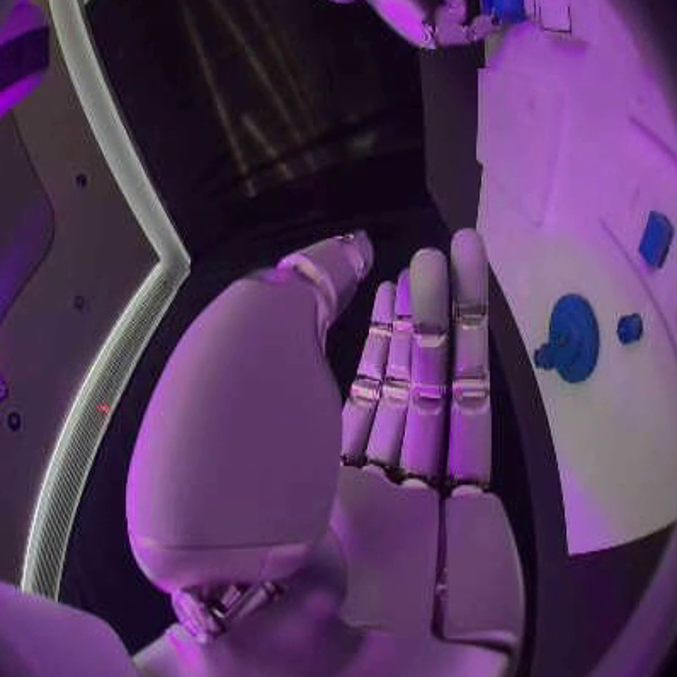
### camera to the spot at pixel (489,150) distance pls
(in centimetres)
Roughly 22.6 cm

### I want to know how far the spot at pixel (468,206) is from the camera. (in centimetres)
Roughly 36.3 cm

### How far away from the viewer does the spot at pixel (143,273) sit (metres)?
Roughly 1.097 m

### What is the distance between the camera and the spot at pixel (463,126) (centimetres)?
Roughly 28.5 cm

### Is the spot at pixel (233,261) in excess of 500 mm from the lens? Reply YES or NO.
YES

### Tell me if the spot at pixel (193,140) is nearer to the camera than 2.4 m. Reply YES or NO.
YES

